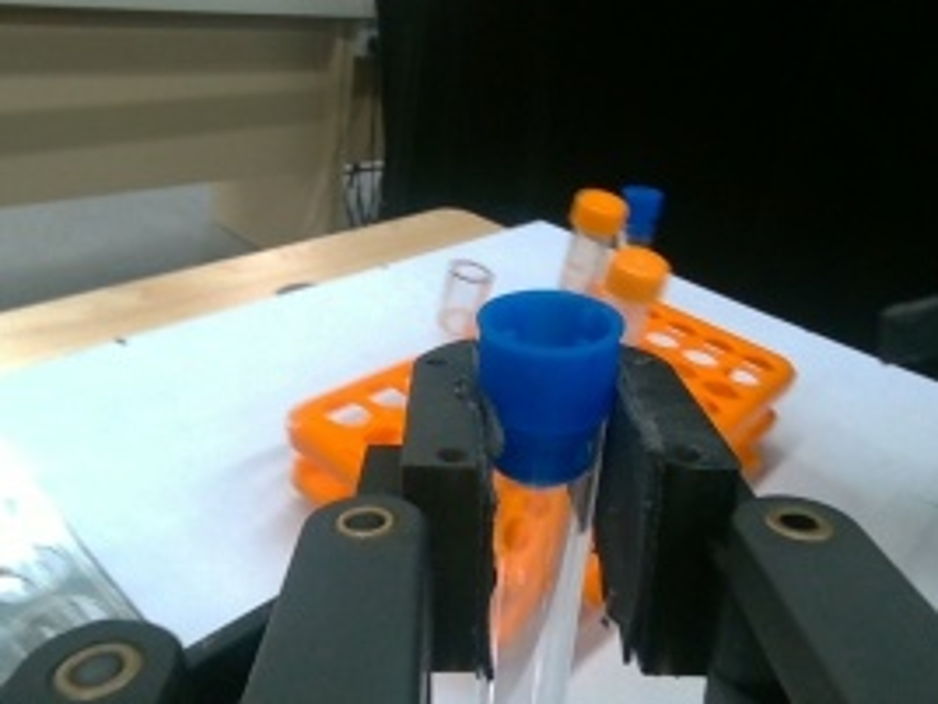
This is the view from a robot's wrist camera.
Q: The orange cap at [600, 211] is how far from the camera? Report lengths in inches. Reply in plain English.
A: The orange cap at [600, 211] has a depth from the camera of 12.1 inches.
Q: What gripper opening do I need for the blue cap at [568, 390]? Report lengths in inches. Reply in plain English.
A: To grasp the blue cap at [568, 390], the gripper must open about 0.6 inches.
